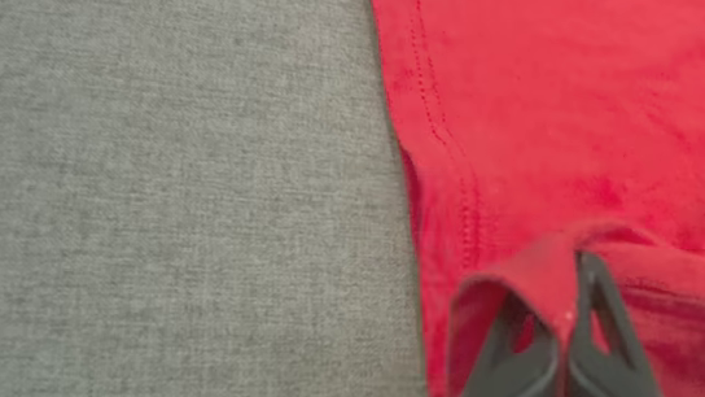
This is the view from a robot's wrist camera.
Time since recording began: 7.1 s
what is distance of the red cloth @ (x=594, y=78) to the camera
No need to be exact. about 9 inches
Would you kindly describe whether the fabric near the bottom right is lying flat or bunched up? It is bunched up and raised there.
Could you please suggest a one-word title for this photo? Gripping
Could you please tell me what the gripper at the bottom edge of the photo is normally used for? It is normally used for grasping and holding objects.
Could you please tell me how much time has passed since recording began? 7.1 seconds
